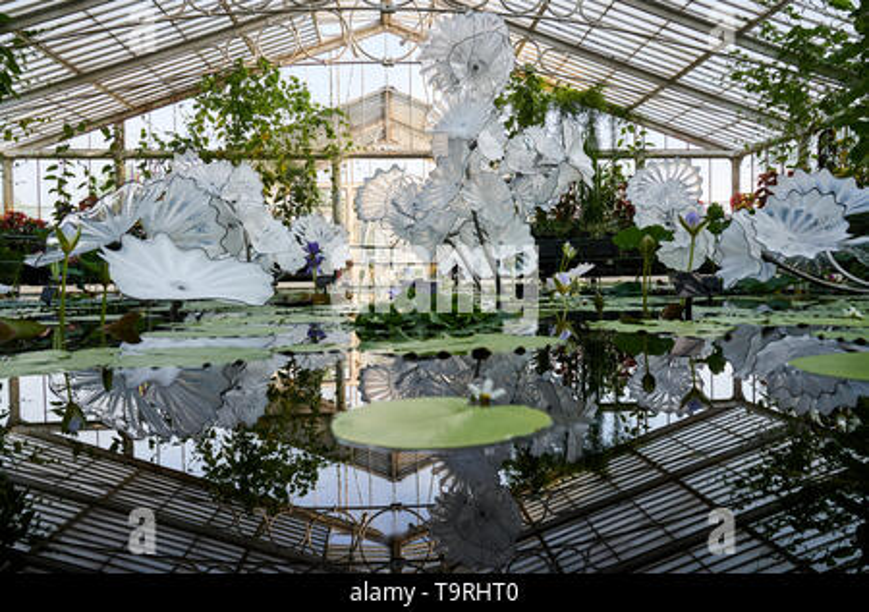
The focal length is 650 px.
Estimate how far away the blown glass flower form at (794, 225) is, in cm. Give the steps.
Edge pixels: (752, 225), (848, 225)
Actual span ~ 25.6 cm
Span in pixels = 848 - 752 = 96 px
Distance from the camera = focal length * actual span / span in pixels = 650 * 25.6 / 96 = 173.3 cm
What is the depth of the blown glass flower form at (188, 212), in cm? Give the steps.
Edge pixels: (146, 208), (225, 232)
Actual span ~ 25.7 cm
Span in pixels = sqrt((225 - 146)**2 + (232 - 208)**2) = 83 px
Distance from the camera = focal length * actual span / span in pixels = 650 * 25.7 / 83 = 201.3 cm
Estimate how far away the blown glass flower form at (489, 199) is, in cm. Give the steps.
Edge pixels: (493, 172), (493, 225)
Actual span ~ 17.6 cm
Span in pixels = 225 - 172 = 53 px
Distance from the camera = focal length * actual span / span in pixels = 650 * 17.6 / 53 = 215.8 cm
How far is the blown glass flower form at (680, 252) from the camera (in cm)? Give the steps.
Edge pixels: (656, 252), (714, 252)
Actual span ~ 28.0 cm
Span in pixels = 714 - 656 = 58 px
Distance from the camera = focal length * actual span / span in pixels = 650 * 28.0 / 58 = 313.8 cm
